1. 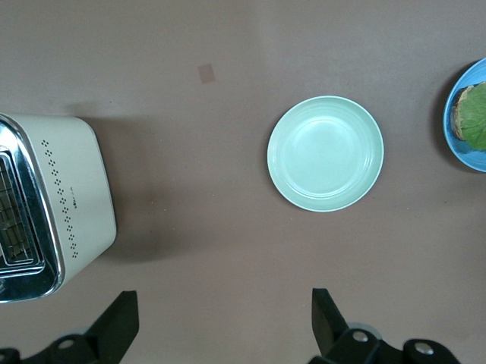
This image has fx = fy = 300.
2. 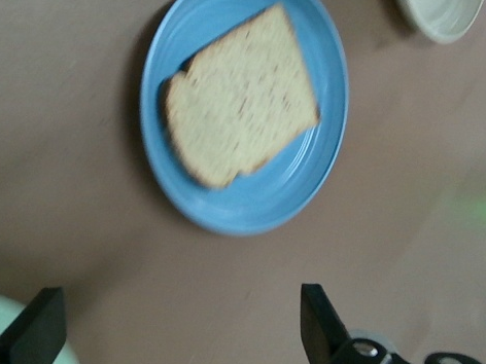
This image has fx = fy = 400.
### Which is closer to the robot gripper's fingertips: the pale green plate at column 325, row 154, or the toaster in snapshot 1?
toaster

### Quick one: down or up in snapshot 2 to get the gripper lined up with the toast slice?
up

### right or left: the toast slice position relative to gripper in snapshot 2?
right

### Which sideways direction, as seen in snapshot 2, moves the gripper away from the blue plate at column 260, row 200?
left

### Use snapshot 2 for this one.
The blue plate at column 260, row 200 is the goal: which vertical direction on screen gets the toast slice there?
down

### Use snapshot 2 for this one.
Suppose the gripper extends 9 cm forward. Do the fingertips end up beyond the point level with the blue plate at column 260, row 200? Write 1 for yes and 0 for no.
0

